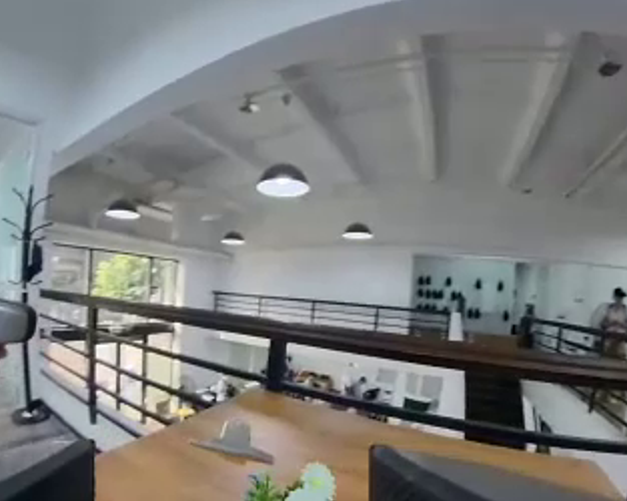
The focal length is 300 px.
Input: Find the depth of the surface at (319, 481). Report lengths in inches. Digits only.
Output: 8.8
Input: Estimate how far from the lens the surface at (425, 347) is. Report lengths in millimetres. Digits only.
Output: 868
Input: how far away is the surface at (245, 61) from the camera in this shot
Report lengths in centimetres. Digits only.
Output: 132.2
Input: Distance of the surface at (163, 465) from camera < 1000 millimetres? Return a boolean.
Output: True
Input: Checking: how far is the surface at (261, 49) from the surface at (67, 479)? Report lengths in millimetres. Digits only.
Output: 1547
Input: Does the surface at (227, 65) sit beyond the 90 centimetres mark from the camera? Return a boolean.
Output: True
